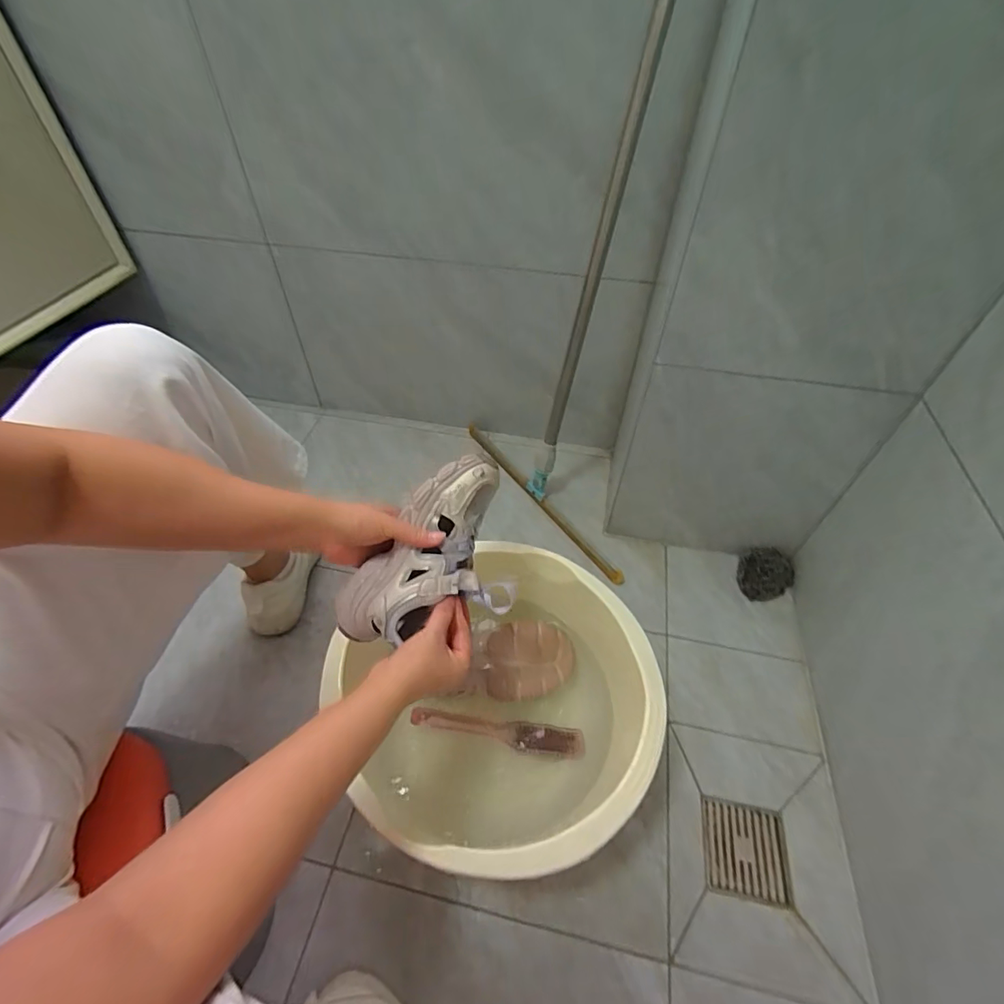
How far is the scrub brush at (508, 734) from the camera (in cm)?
64.4
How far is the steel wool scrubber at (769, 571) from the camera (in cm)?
84.1
